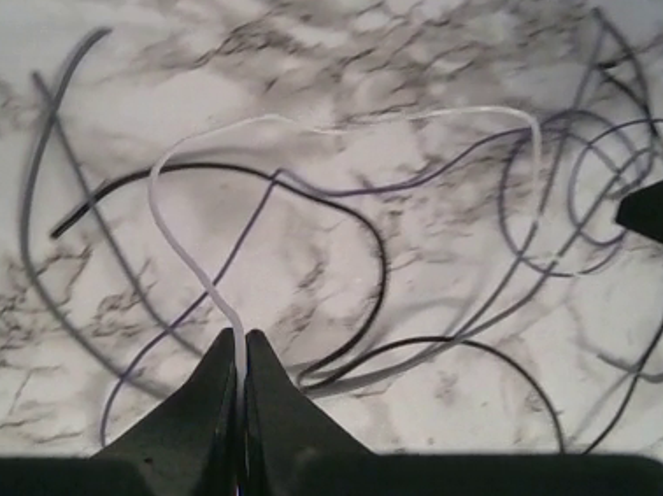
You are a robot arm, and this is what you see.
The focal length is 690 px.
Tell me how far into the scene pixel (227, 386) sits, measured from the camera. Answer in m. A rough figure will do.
0.11 m, roughly.

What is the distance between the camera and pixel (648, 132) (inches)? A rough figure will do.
The camera is 17 in from pixel (648, 132).

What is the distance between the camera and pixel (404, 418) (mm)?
Its depth is about 329 mm.

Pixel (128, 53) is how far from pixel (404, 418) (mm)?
Around 204 mm.

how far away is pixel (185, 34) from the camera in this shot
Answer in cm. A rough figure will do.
Its depth is about 27 cm.

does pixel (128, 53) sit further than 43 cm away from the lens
no

